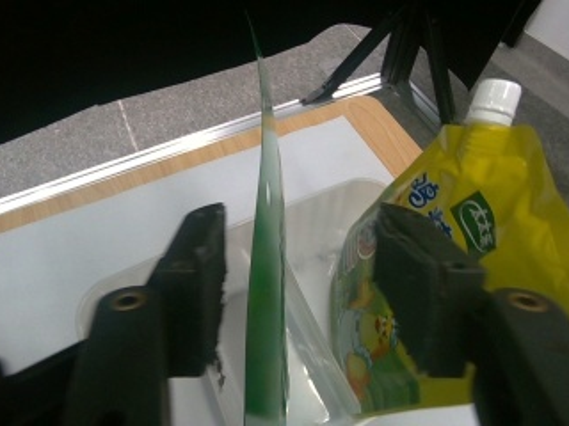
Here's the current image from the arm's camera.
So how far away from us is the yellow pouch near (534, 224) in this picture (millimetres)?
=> 156
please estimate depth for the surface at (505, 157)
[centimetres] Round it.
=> 18
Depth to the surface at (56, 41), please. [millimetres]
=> 975
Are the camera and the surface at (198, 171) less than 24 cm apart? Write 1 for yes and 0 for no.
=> 0
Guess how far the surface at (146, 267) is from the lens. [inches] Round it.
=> 10
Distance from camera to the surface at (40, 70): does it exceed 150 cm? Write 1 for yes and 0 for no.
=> 0
